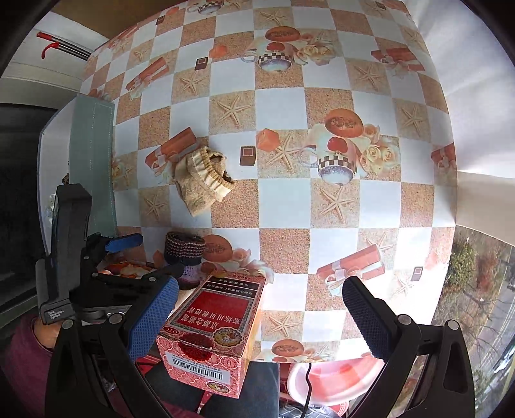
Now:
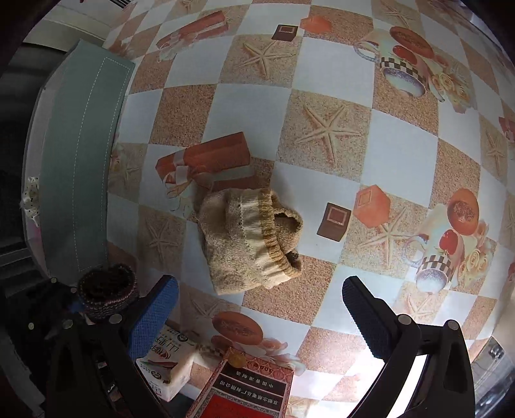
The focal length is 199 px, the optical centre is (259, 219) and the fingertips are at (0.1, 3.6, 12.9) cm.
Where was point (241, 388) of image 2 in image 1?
[223, 286]
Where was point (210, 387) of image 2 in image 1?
[200, 288]
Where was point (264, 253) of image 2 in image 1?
[208, 175]
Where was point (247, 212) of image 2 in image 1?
[196, 159]
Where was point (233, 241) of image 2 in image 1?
[193, 177]
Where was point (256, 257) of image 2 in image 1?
[205, 180]
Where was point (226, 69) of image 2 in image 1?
[173, 95]
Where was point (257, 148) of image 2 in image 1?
[198, 132]
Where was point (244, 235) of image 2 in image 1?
[197, 171]
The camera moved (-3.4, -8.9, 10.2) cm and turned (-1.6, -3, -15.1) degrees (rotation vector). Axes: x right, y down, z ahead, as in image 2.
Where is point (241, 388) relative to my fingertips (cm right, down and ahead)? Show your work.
Match in image 1: (223, 286)
Lens distortion: too large to triangulate
Depth by eye ~ 13.0 cm
Right of the camera ~ -1.6 cm
Down from the camera ~ 15.1 cm
Offset = (right, down, depth) - fingertips = (-1.6, 15.1, 13.0) - (0.1, 3.6, 12.9) = (-1.7, 11.5, 0.1) cm
Would closing now pinch that exact spot? no
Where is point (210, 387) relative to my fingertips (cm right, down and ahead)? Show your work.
Match in image 1: (200, 288)
Lens distortion: too large to triangulate
Depth by eye ~ 12.1 cm
Right of the camera ~ -4.1 cm
Down from the camera ~ 14.4 cm
Offset = (right, down, depth) - fingertips = (-4.1, 14.4, 12.1) - (0.1, 3.6, 12.9) = (-4.2, 10.8, -0.8) cm
Would closing now pinch that exact spot? no
